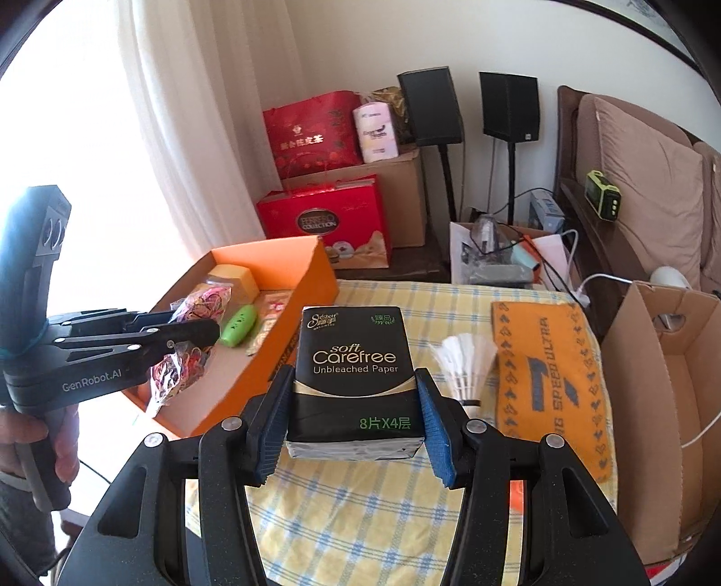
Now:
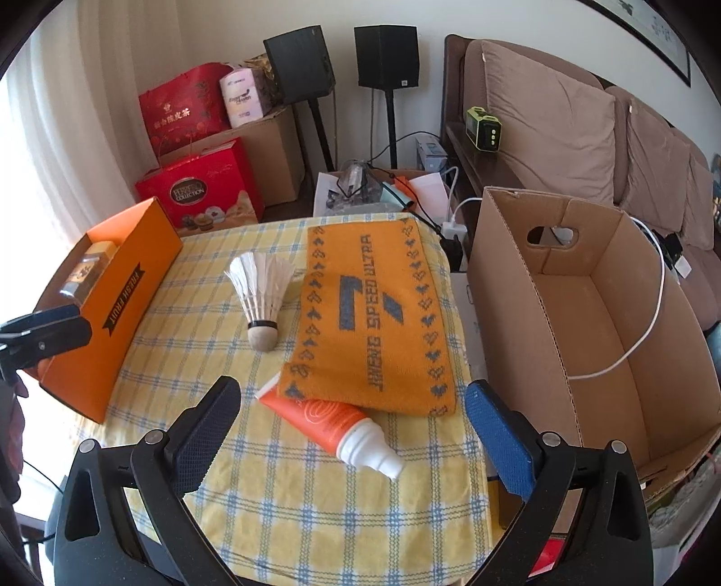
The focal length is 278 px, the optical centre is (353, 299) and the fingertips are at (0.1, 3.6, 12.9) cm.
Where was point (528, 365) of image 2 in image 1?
[654, 442]
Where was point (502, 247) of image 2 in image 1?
[647, 342]
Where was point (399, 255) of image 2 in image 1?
[571, 341]
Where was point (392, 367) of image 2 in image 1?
[573, 445]
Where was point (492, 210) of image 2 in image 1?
[640, 306]
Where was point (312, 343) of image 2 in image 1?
[513, 423]
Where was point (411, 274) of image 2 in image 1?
[581, 361]
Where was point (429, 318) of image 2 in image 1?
[596, 403]
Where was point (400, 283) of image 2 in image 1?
[574, 369]
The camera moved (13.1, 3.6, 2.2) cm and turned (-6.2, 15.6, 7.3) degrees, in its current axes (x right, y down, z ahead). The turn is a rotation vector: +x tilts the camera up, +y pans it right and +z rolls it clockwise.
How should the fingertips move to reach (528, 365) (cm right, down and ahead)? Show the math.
Match in image 1: (654, 442)
Lens distortion: too large to triangulate
Depth by eye ≈ 17.9 cm
Right of the camera ≈ 13.6 cm
Down from the camera ≈ 5.1 cm
From the fingertips = (right, down, depth) − fingertips = (13.6, 5.1, 17.9) − (0.1, 3.6, 12.9) = (13.5, 1.5, 5.0) cm
Between the fingers? no
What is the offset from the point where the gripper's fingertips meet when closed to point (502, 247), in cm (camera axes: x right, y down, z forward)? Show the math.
Match in image 1: (647, 342)
Lens distortion: too large to triangulate
Depth by eye ≈ 23.5 cm
Right of the camera ≈ 14.3 cm
Down from the camera ≈ -5.0 cm
From the fingertips = (right, down, depth) − fingertips = (14.3, -5.0, 23.5) − (0.1, 3.6, 12.9) = (14.2, -8.6, 10.6) cm
Between the fingers? no
